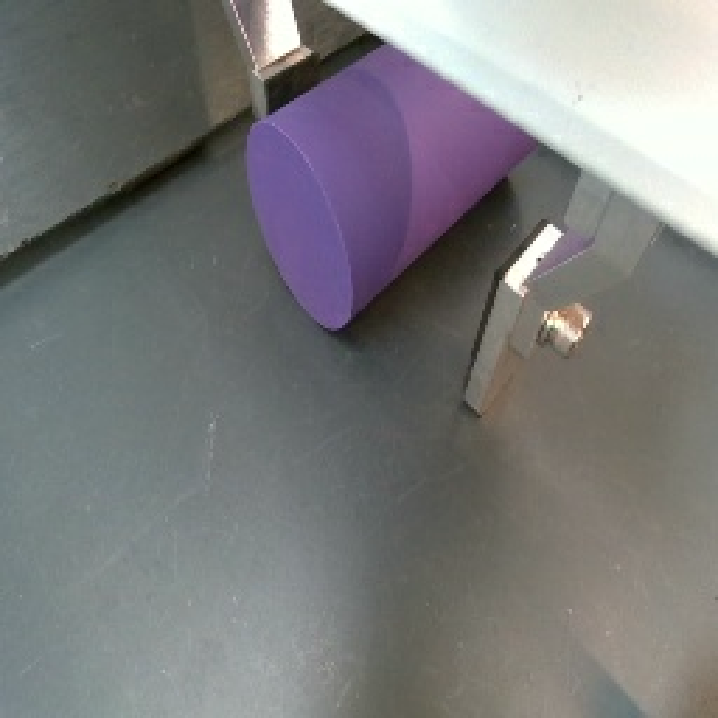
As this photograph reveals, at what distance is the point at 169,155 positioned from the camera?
17.5 centimetres

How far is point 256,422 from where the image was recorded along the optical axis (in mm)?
129

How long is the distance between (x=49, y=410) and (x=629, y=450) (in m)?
0.170

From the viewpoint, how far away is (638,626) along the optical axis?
102 mm

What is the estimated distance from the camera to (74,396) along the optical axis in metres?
0.133

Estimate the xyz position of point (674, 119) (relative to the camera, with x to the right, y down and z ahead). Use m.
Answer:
(0.044, -0.025, 0.058)

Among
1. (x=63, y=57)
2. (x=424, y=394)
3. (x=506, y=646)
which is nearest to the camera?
(x=506, y=646)

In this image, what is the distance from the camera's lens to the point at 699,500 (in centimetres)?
11.5

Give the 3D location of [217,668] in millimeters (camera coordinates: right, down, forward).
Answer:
(-30, 52, 99)

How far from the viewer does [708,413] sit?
12.7 cm

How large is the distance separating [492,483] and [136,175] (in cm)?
15.4

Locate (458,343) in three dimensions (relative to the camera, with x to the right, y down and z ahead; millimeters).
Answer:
(34, -4, 140)

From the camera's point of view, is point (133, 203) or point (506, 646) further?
point (133, 203)

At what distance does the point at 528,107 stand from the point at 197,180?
0.145 meters

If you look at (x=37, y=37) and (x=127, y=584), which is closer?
(x=127, y=584)

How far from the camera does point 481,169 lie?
0.138 meters

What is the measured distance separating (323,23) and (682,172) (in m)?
0.187

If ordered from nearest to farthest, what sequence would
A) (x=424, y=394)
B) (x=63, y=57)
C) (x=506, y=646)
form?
(x=506, y=646) → (x=424, y=394) → (x=63, y=57)

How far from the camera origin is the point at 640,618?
4.04 inches

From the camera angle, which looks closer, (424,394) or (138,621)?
(138,621)

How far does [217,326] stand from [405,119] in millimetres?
76

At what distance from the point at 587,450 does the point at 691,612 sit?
0.035 m

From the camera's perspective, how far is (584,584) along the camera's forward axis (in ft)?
0.349
